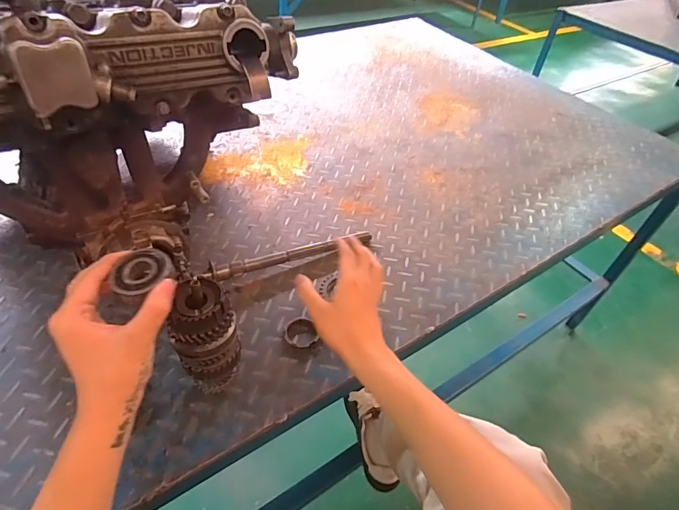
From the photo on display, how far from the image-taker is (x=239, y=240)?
720 mm

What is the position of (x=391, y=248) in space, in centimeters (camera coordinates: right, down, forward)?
(9.1, -1.1, 73.0)

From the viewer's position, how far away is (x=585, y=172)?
927 millimetres

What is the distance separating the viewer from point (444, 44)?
1.370 metres

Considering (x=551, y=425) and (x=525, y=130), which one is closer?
(x=525, y=130)

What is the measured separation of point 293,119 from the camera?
1011 millimetres

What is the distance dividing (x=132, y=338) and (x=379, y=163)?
0.678 meters

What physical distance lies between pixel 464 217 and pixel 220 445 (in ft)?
1.893

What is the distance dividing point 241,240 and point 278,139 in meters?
0.334

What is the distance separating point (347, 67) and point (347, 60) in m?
0.050

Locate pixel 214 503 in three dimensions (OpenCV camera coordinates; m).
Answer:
(-0.308, 0.611, 1.025)

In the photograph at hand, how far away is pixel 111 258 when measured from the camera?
1.223ft

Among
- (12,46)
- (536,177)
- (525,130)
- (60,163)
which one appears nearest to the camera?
(12,46)

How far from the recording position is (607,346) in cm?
134.2

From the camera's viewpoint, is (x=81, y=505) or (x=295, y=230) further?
(x=295, y=230)

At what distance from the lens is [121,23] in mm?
420

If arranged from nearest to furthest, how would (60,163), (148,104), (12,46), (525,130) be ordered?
1. (12,46)
2. (148,104)
3. (60,163)
4. (525,130)

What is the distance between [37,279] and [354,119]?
739 mm

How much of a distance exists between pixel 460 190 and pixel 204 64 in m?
0.567

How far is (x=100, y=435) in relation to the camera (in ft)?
1.071

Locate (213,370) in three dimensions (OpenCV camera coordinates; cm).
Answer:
(-13.9, 12.7, 45.8)

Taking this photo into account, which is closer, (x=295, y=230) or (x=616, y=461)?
(x=295, y=230)

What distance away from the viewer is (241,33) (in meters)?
0.482
